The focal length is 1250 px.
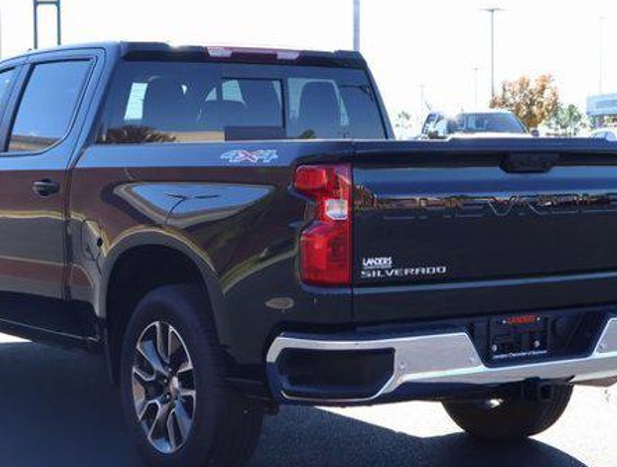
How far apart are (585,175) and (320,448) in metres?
1.93

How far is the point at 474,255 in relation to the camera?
16.1 feet

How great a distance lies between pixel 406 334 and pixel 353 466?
1.40m

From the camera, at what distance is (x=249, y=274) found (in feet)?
15.9

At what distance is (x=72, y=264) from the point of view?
6.06 meters

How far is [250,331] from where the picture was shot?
4.87 metres

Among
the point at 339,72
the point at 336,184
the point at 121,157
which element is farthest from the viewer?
the point at 339,72

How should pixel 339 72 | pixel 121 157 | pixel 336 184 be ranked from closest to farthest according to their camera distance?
pixel 336 184 < pixel 121 157 < pixel 339 72

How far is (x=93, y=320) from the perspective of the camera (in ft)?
19.7

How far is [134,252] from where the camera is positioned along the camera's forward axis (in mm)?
5647

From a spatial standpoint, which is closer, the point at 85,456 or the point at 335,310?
the point at 335,310

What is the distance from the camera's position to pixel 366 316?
4.64 meters

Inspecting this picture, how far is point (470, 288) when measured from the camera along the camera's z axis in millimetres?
4881

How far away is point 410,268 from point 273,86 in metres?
2.46

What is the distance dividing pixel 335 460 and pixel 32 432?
1644mm

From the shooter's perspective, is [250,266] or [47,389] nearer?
[250,266]

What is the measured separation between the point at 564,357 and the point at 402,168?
110 cm

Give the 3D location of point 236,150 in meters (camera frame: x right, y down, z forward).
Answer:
(-0.28, -0.33, 4.97)

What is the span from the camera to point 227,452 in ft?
17.1

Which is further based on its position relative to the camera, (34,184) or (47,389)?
(47,389)

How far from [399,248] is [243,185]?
2.19ft

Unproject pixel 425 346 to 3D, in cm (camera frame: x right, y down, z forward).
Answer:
(44, 42, 466)

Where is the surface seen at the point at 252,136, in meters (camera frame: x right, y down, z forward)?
(-0.30, -0.51, 6.69)
